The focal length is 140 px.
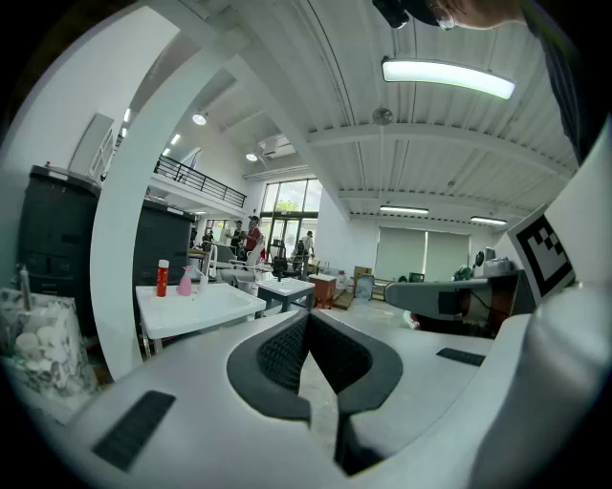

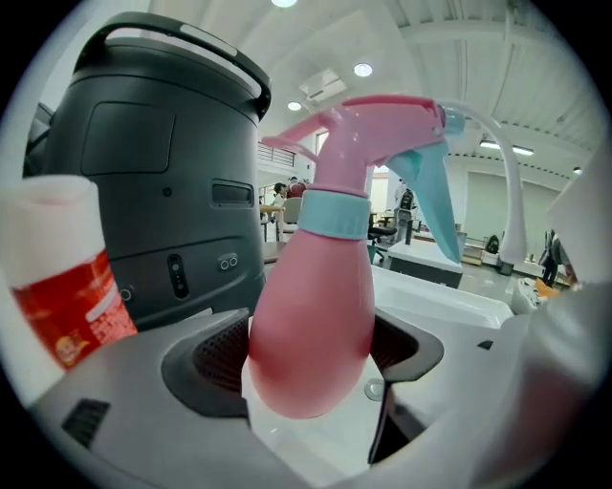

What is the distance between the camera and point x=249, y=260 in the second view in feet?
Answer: About 1.3 feet from the camera.
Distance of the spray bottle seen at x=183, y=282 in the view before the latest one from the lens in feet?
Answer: Around 2.4 feet.
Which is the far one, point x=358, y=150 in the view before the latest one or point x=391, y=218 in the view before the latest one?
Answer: I think point x=391, y=218 in the view before the latest one.
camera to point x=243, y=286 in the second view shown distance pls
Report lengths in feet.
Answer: 1.2 feet or so.
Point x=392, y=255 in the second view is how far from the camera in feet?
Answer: 2.5 feet, roughly.
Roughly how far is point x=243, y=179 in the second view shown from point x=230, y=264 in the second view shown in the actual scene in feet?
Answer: ~0.7 feet
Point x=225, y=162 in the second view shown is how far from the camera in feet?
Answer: 0.9 feet, roughly.
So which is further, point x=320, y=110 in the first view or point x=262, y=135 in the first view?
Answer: That would be point x=262, y=135 in the first view.
